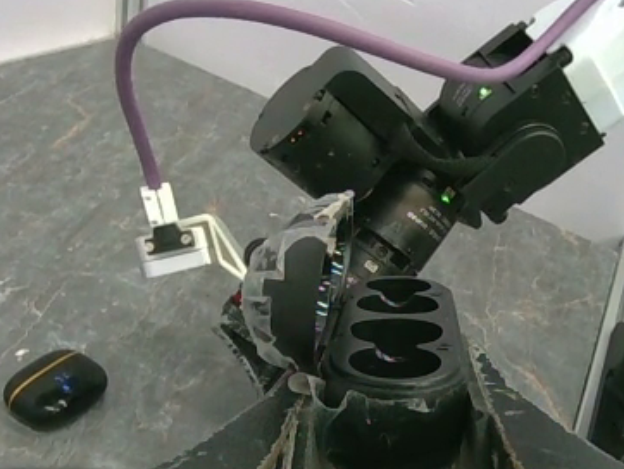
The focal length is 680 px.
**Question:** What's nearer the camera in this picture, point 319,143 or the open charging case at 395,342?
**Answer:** open charging case at 395,342

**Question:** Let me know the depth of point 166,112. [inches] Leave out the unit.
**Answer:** 31.4

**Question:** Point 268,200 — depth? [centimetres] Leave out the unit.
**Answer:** 68.2

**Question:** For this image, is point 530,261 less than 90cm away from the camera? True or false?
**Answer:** True

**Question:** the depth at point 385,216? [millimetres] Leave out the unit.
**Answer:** 351

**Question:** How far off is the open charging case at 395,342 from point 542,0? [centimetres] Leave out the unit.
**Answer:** 68.8

